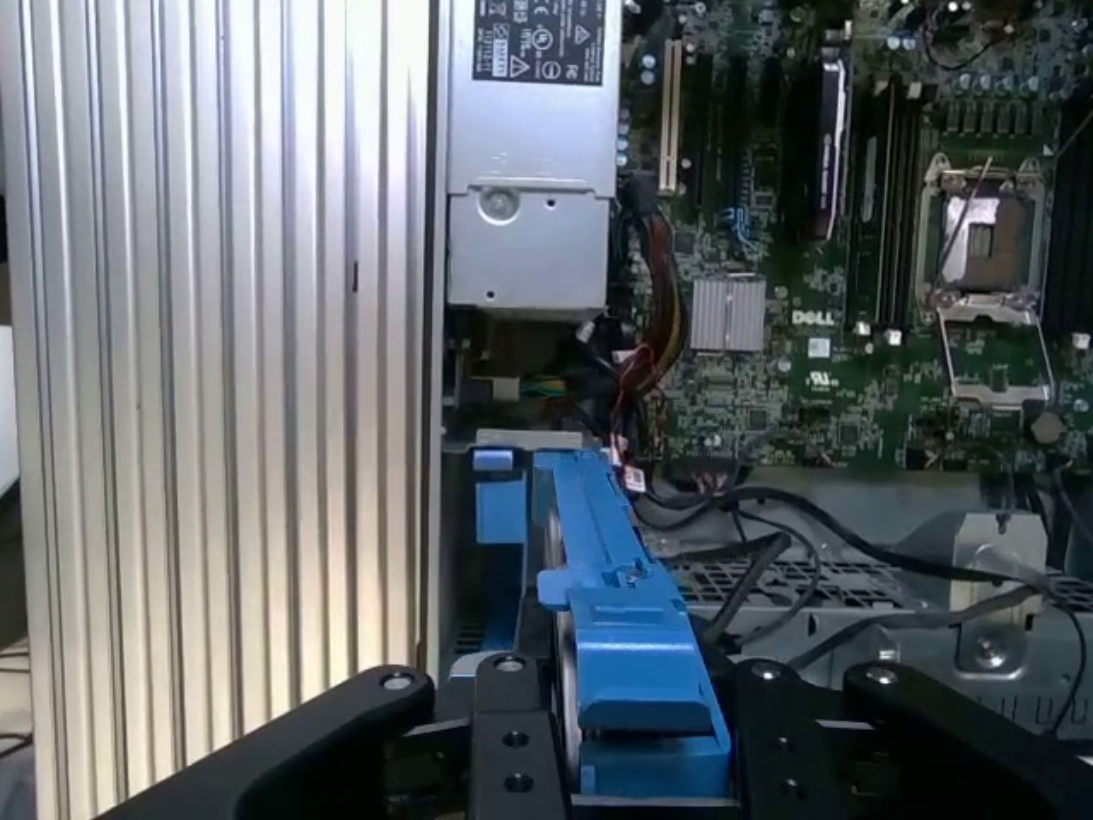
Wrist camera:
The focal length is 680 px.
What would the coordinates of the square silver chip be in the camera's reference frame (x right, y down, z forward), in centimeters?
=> (11.0, -6.8, 40.9)
